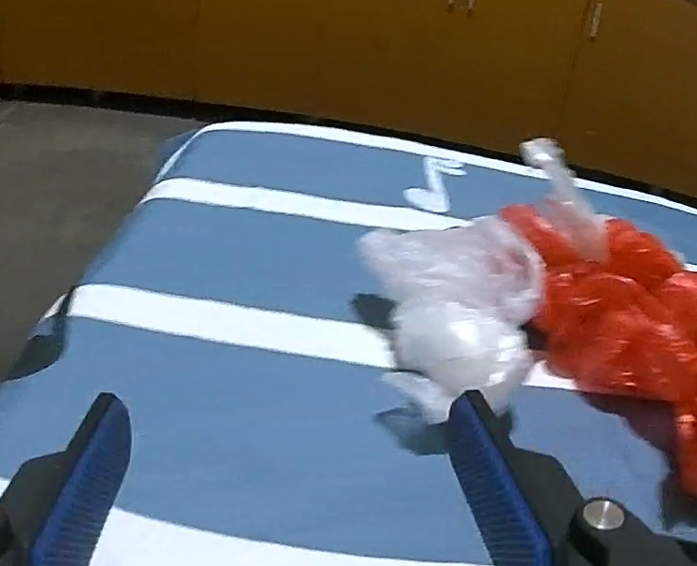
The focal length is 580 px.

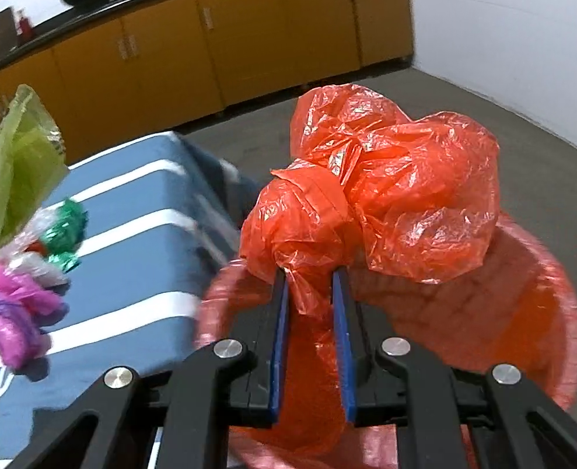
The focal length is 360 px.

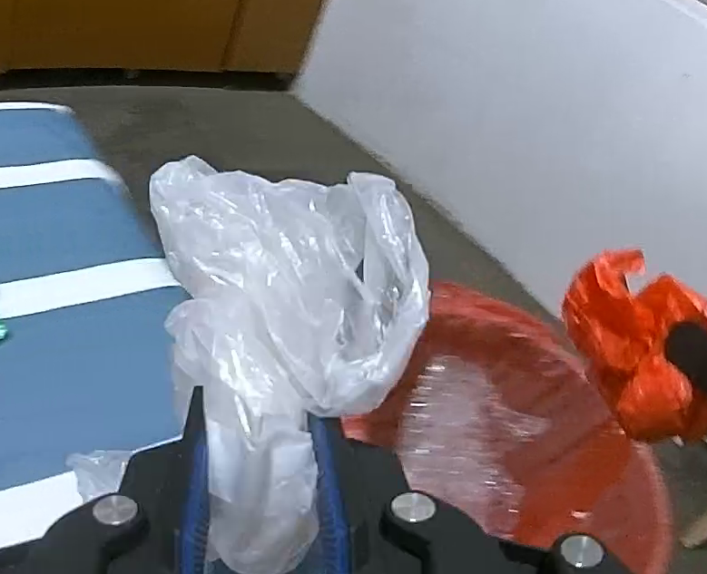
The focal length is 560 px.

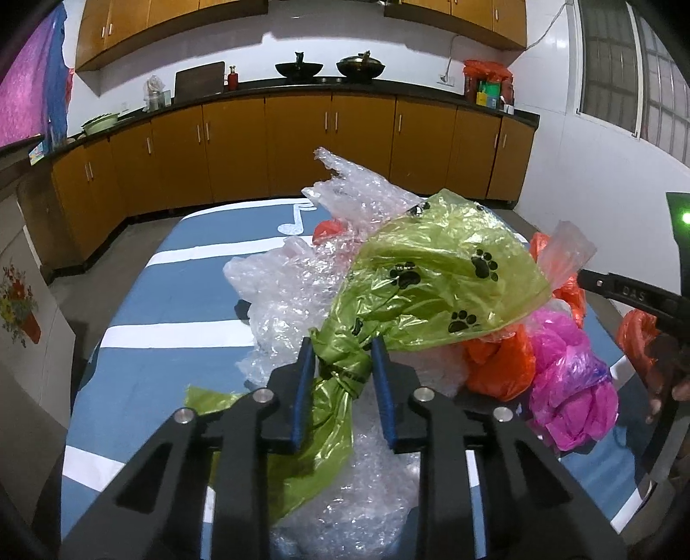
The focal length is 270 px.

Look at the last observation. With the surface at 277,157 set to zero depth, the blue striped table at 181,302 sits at -118.2 cm.
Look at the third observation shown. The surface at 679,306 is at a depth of 19.0 cm.
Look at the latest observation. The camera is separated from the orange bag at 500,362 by 13.9 cm.
